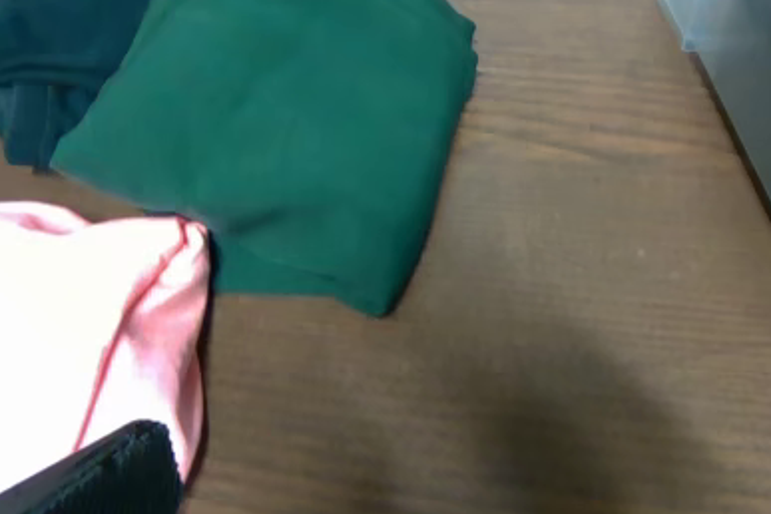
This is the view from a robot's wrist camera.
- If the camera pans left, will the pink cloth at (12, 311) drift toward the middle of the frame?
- yes
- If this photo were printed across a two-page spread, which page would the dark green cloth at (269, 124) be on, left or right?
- left
